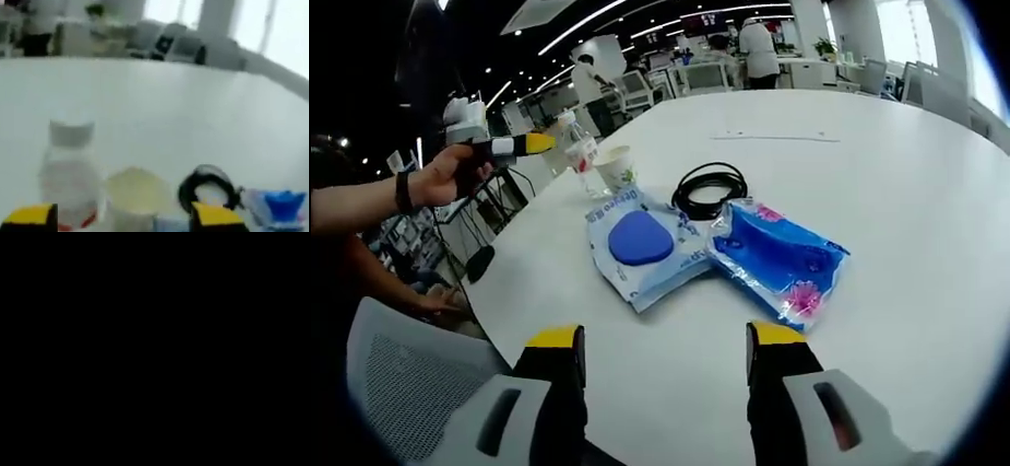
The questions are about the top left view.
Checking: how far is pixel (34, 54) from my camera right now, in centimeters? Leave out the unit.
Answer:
217.8
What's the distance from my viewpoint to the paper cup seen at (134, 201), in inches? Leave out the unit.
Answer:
8.0
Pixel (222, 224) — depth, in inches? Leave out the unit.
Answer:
3.3
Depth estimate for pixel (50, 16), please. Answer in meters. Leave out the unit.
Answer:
2.027
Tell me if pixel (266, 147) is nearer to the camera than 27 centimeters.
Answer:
no
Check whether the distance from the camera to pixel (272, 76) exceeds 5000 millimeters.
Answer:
no
